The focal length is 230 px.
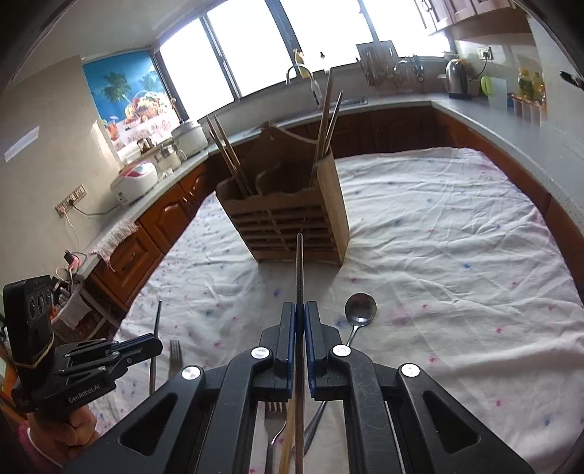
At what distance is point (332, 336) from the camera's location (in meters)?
0.096

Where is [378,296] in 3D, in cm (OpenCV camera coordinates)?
(9.4, 5.4, 24.2)

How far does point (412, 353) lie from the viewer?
0.179 meters

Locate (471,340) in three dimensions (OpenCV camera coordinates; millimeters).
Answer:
(172, 88, 158)

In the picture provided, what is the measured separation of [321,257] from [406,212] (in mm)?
162

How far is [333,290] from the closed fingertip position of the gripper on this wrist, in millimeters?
149

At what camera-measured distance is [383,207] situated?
1.176 ft

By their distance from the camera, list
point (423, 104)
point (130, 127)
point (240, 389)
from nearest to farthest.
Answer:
point (240, 389) < point (423, 104) < point (130, 127)

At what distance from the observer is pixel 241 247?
0.407 m

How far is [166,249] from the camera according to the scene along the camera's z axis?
1086 millimetres

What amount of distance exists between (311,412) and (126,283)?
1061mm

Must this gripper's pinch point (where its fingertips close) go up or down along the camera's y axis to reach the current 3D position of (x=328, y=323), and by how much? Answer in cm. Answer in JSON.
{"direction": "down", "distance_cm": 4.5}

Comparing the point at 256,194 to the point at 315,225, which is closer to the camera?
the point at 315,225

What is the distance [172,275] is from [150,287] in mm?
71

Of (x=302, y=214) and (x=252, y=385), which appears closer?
(x=252, y=385)

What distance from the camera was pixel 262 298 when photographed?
0.299m

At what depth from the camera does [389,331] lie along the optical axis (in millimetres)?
207

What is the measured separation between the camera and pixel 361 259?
0.965 feet

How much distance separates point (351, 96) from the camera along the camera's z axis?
137.0 centimetres

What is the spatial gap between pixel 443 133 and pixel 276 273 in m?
1.078

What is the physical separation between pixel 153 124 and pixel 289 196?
7.160 feet

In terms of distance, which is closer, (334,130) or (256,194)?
(256,194)

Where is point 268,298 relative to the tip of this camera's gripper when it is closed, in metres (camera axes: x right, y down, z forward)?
(-0.038, 0.028, 0.166)

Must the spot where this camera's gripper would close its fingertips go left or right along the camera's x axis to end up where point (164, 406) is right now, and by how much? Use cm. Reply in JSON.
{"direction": "left", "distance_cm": 4.4}

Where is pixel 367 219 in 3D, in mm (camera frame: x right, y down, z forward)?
(114, -50, 350)

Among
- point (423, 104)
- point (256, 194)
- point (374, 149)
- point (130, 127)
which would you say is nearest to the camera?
point (256, 194)

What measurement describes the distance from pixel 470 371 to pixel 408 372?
0.155 meters
